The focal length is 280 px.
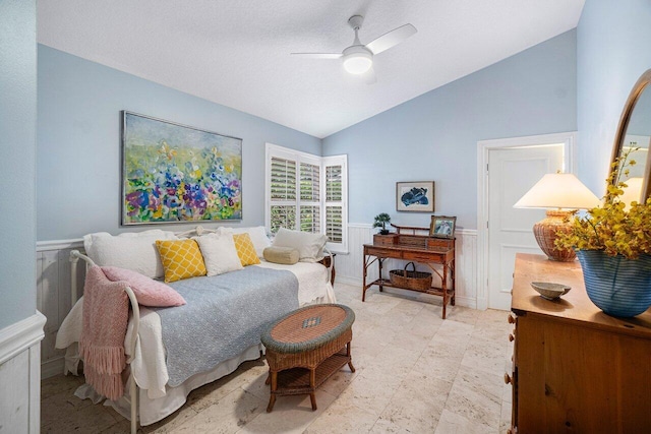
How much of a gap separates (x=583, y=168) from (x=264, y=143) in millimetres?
3546

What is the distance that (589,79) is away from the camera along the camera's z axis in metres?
2.45

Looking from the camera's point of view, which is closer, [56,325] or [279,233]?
[56,325]

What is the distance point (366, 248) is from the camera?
150 inches

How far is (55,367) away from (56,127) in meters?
1.85

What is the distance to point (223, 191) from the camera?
11.0ft

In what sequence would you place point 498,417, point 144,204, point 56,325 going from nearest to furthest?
point 498,417 < point 56,325 < point 144,204

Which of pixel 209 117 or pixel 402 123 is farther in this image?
pixel 402 123

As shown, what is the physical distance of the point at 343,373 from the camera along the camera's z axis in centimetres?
221

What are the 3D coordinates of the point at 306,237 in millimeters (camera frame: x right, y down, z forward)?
(-219, 237, 3281)

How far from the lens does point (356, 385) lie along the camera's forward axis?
205 cm

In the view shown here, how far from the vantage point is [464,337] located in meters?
2.79

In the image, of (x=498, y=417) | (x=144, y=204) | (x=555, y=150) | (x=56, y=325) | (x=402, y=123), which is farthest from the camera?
(x=402, y=123)

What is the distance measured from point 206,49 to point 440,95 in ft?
9.50

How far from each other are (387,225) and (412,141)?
1240 millimetres

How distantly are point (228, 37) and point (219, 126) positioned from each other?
1.17m

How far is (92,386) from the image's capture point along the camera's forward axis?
6.27ft

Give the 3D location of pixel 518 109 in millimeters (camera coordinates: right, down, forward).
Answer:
(2243, -1255, 3275)

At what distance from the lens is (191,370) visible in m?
1.77

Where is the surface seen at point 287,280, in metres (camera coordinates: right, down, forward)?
(-0.36, 0.59, 2.63)

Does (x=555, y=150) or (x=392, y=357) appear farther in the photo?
(x=555, y=150)

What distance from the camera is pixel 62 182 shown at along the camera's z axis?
2.20 meters

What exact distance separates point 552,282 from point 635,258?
24.0 inches
